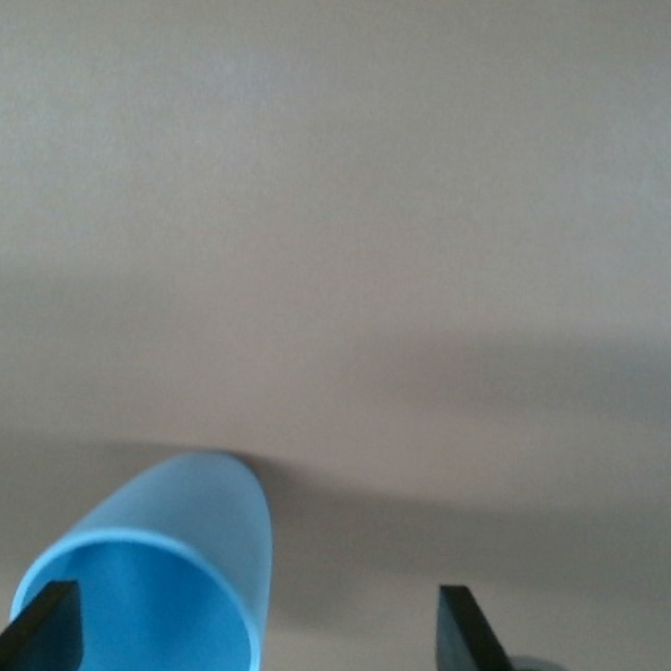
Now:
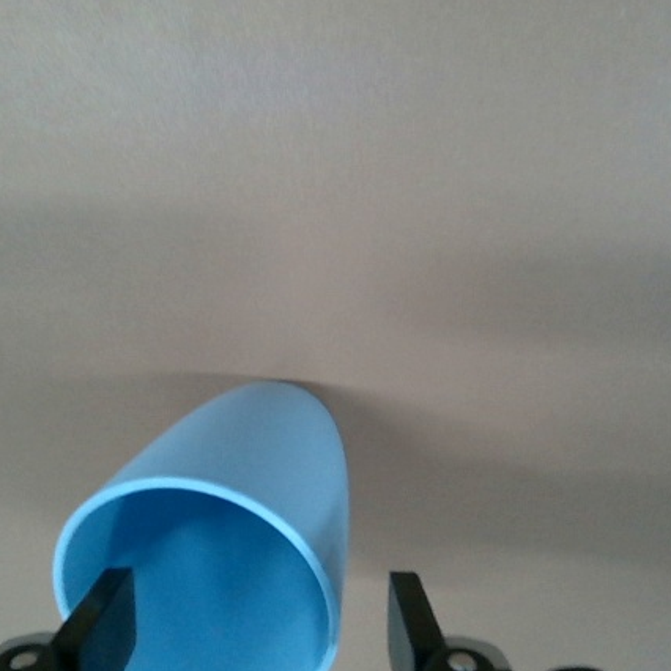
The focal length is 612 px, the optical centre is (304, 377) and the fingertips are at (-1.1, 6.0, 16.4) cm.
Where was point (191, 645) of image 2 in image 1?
out of view
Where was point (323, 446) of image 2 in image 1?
[255, 510]
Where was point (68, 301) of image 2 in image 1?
[10, 370]
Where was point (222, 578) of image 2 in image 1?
[157, 623]
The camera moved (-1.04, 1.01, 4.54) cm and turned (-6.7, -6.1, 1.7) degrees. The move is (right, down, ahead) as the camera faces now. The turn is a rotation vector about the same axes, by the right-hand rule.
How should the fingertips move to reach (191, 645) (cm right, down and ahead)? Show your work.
Same point in image 1: out of view, so can't triangulate
Depth ≈ 16.8 cm
Right of the camera = (x - centre x) × depth / focal length = (191 - 304) × 16.8 / 612 = -3.1 cm
Down from the camera = (y - centre y) × depth / focal length = (645 - 377) × 16.8 / 612 = 7.4 cm
From the fingertips = (right, down, depth) - fingertips = (-3.1, 7.4, 16.8) - (-1.1, 6.0, 16.4) = (-2.0, 1.4, 0.4) cm
Between the fingers? maybe
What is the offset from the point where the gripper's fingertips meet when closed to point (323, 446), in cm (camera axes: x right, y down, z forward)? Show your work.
Same point in image 1: (255, 510)
Lens distortion: small
With the camera's turn undone = (255, 510) rotated by (6.7, 6.1, -1.7) degrees = (323, 437)
Shift in y = 437 - 446 = -9 px, too small to triangulate
Depth ≈ 19.3 cm
Right of the camera = (x - centre x) × depth / focal length = (323 - 304) × 19.3 / 612 = 0.6 cm
Down from the camera = (y - centre y) × depth / focal length = (446 - 377) × 19.3 / 612 = 2.2 cm
From the fingertips = (right, down, depth) - fingertips = (0.6, 2.2, 19.3) - (-1.1, 6.0, 16.4) = (1.7, -3.8, 2.9) cm
Between the fingers? no
